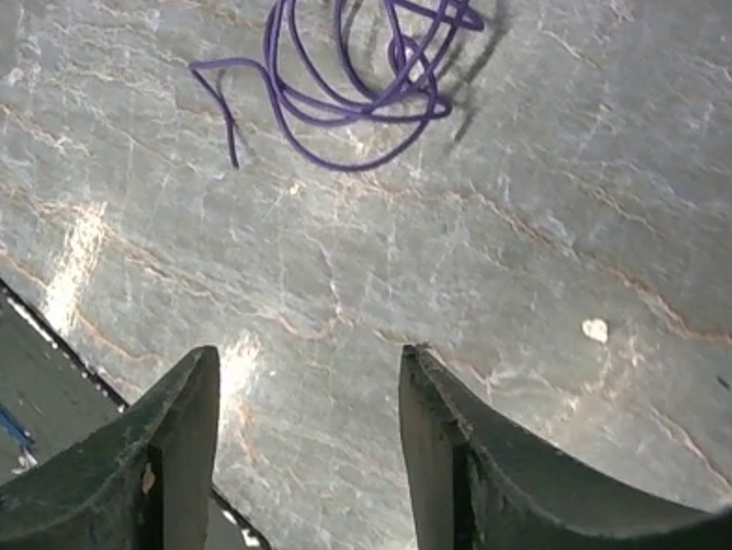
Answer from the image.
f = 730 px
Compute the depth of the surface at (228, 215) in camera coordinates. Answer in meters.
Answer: 0.243 meters
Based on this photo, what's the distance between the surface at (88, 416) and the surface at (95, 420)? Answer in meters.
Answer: 0.004 meters
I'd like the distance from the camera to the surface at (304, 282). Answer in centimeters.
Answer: 23.7 centimeters
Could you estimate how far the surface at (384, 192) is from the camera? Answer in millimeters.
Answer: 217 millimeters
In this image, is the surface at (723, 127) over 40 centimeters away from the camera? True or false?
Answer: false
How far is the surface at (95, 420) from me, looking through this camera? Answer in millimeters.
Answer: 301 millimeters
